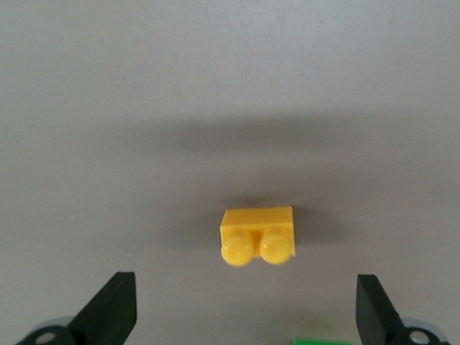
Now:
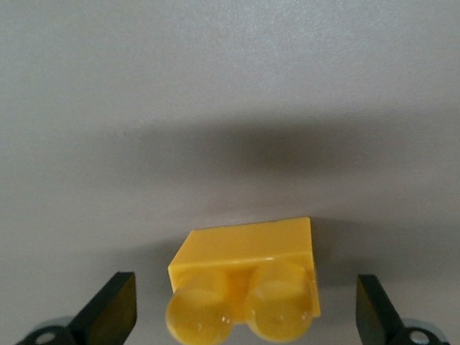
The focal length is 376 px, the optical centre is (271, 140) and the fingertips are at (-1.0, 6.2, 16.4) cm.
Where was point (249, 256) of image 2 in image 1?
[260, 224]
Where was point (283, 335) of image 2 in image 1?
[277, 261]
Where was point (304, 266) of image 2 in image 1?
[288, 229]
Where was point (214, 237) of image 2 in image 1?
[240, 214]
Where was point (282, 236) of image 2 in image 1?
[276, 215]
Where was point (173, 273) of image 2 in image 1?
[222, 230]
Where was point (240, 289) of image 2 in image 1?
[256, 240]
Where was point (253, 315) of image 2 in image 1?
[264, 251]
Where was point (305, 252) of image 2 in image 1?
[289, 222]
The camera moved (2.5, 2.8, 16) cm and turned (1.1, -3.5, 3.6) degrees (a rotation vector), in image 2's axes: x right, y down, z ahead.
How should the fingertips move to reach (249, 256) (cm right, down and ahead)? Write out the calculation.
Same point in image 1: (260, 224)
Lens distortion: small
Without the rotation = (260, 224) rotated by (-1.1, 3.5, -3.6) degrees = (289, 231)
Disparity in x = 289 - 249 = 40 px
Pixels from centre = 289 - 271 = 18 px
Depth = (focal length * move right - pixels from centre * move ahead) / disparity = (376 * 2.5 - 18 * 16) / 40 = (940 - 288) / 40 = 652 / 40 = 16.3 cm
Right of the camera = (x - centre x) * depth / focal length = (249 - 271) * 16.3 / 376 = -1.0 cm
Down from the camera = (y - centre y) * depth / focal length = (256 - 140) * 16.3 / 376 = 5.0 cm
Offset = (right, down, depth) - fingertips = (-1.0, 5.0, 16.3) - (-1.0, 6.2, 16.4) = (0.0, -1.2, -0.1) cm
Between the fingers? maybe
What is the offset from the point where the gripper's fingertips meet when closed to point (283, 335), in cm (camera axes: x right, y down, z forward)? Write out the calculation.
Same point in image 1: (277, 261)
Lens distortion: small
Without the rotation = (277, 261) rotated by (-1.1, 3.5, -3.6) degrees = (308, 268)
Disparity in y = 268 - 335 = -67 px
Pixels from centre = 268 - 140 = 128 px
Depth = (focal length * move down - pixels from centre * move ahead) / disparity = (376 * 2.8 - 128 * 16) / (-67) = (1052.8 - 2048) / (-67) = -995.2 / (-67) = 14.9 cm
Right of the camera = (x - centre x) * depth / focal length = (283 - 271) * 14.9 / 376 = 0.5 cm
Down from the camera = (y - centre y) * depth / focal length = (335 - 140) * 14.9 / 376 = 7.7 cm
Offset = (right, down, depth) - fingertips = (0.5, 7.7, 14.9) - (-1.0, 6.2, 16.4) = (1.5, 1.5, -1.5) cm
Between the fingers? maybe
